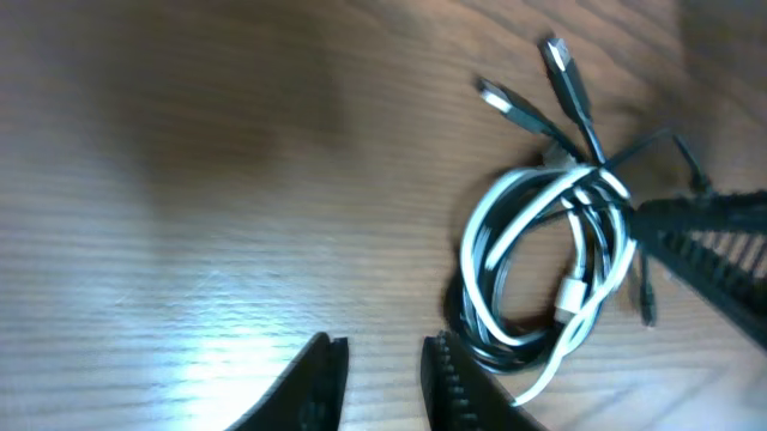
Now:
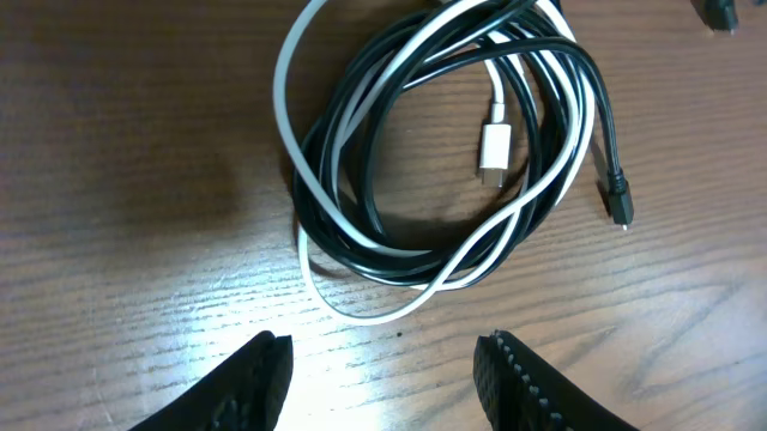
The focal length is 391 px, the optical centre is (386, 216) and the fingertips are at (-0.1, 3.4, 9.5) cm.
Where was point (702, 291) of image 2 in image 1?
[698, 371]
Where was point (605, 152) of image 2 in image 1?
[642, 272]
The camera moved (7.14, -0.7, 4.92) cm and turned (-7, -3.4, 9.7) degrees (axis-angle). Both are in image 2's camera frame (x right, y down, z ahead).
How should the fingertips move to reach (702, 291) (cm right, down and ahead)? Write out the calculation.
Same point in image 1: (698, 371)
Lens distortion: small
Corrected for the turn = (698, 371) rotated by (7, 3.4, -9.7) degrees = (745, 268)
Parallax in x = 745 - 702 = 43 px
Pixels from centre = 745 - 386 = 359 px
Depth = (focal length * move right - pixels from centre * move ahead) / parallax = (391 * 7.14 - 359 * 4.92) / 43 = (2791.74 - 1766.28) / 43 = 1025.46 / 43 = 23.8 cm
Right of the camera: about 19.6 cm
Down from the camera: about 4.6 cm
Offset = (right, down, depth) - fingertips = (19.6, 4.6, 23.8) - (-0.1, 3.4, 9.5) = (19.7, 1.2, 14.3) cm
Is that point where the fingertips would close? no
